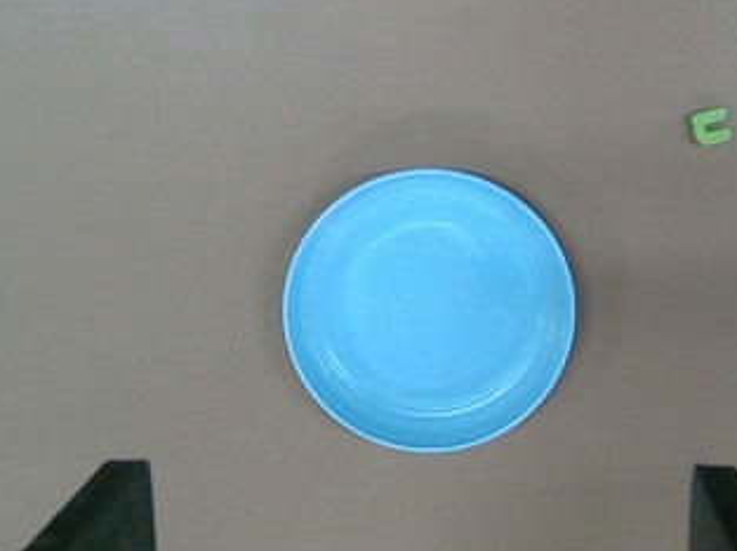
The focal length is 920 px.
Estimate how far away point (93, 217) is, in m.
0.637
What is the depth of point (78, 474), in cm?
66.2
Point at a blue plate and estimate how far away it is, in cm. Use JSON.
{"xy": [432, 293], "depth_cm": 64.1}
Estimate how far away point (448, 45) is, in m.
0.624
